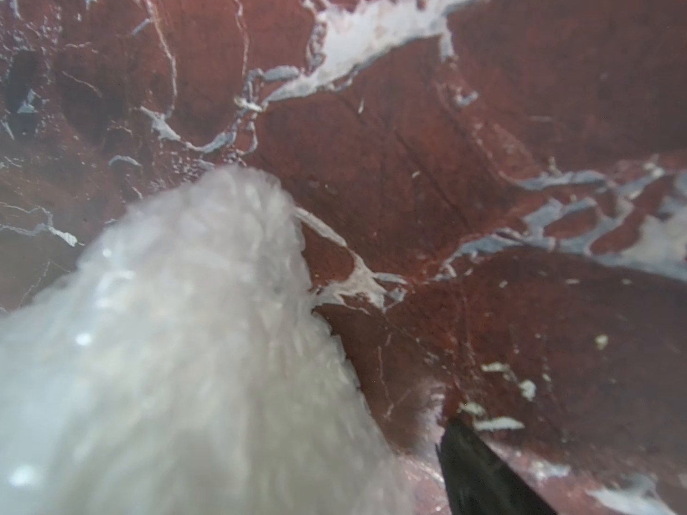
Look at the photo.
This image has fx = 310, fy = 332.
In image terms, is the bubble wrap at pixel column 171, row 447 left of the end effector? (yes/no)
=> Yes
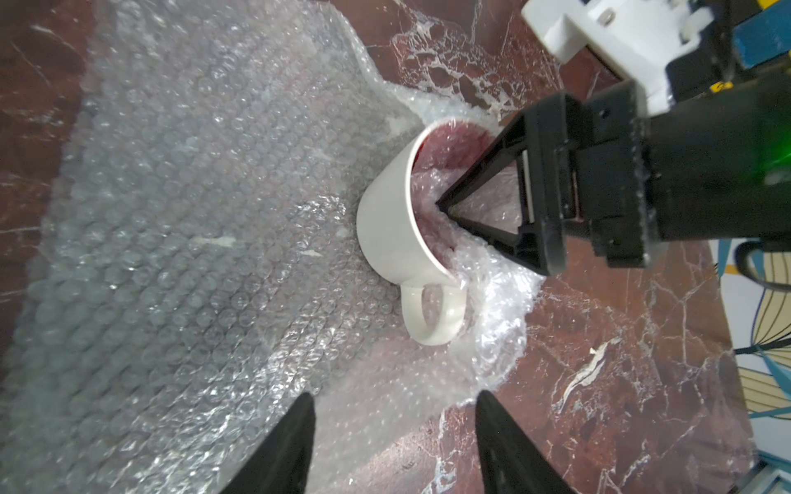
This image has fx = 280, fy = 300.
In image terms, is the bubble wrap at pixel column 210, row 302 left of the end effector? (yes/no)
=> Yes
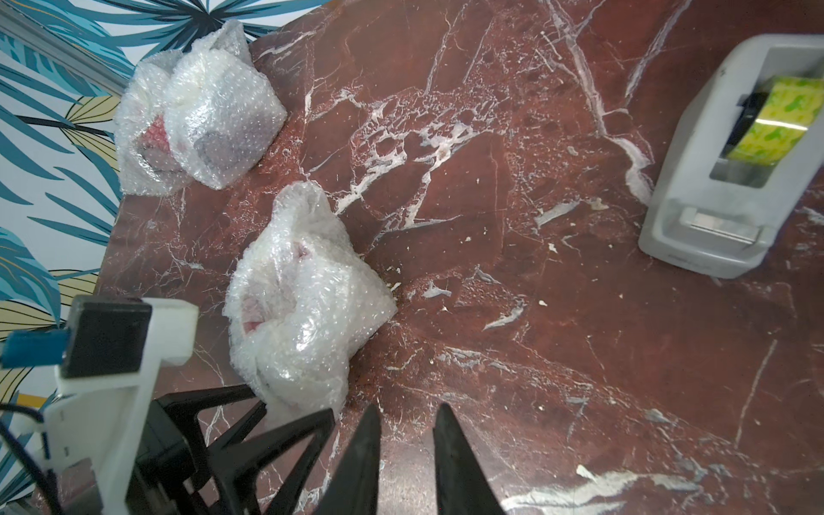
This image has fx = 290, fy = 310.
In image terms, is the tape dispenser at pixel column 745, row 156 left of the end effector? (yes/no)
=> No
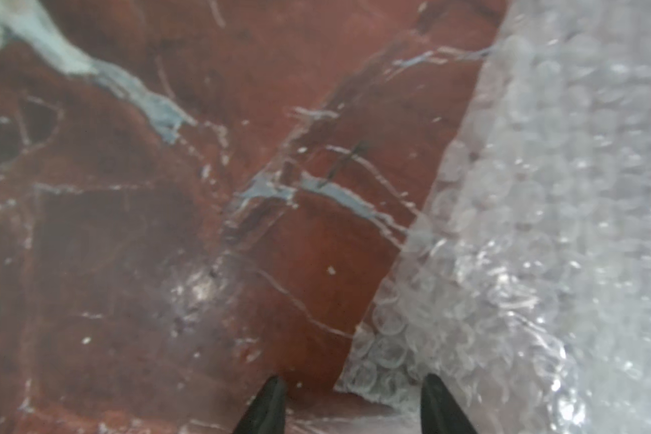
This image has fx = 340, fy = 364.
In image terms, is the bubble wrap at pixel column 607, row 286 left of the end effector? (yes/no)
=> No
